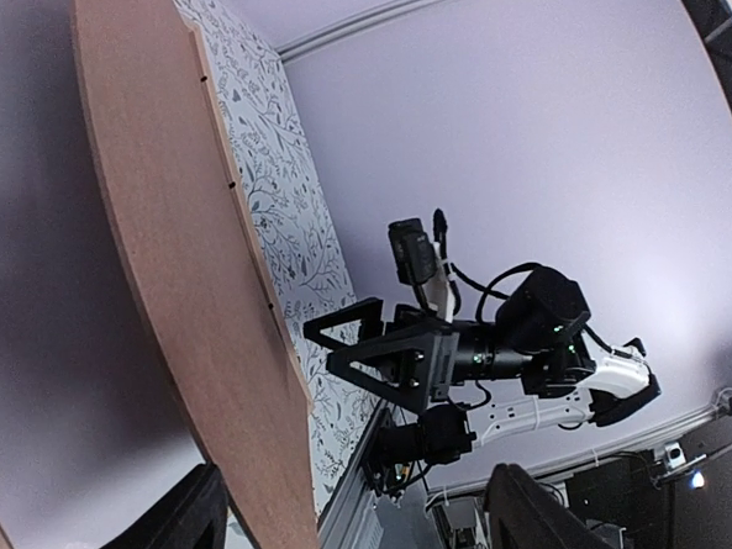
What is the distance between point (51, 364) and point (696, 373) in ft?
3.446

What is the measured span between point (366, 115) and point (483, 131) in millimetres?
236

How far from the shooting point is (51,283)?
0.183 meters

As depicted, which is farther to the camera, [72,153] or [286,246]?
[286,246]

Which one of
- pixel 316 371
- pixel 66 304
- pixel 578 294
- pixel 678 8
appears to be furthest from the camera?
pixel 678 8

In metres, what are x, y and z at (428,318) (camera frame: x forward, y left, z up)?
(0.351, -0.053, -0.037)

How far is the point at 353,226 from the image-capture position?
0.831 meters

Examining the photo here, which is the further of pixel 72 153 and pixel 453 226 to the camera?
pixel 453 226

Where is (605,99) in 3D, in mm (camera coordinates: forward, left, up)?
(711, -488, 355)

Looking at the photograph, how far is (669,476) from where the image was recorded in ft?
2.155

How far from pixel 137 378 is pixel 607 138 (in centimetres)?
86.5

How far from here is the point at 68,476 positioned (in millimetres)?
155

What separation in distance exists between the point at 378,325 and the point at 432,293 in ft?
0.231

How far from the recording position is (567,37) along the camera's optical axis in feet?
2.339

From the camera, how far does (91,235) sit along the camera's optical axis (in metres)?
0.218

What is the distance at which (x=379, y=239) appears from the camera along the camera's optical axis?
83.1 centimetres

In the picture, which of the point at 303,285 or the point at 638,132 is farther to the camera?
the point at 638,132

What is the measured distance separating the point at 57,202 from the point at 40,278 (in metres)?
0.050

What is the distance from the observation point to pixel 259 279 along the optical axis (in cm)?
39.7

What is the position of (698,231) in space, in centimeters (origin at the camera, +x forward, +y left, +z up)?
(69.2, -69.8, 9.1)

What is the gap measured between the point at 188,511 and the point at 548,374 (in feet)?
1.223

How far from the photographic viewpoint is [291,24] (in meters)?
0.720

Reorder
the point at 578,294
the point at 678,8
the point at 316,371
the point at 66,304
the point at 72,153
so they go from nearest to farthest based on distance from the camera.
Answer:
the point at 66,304, the point at 72,153, the point at 578,294, the point at 316,371, the point at 678,8
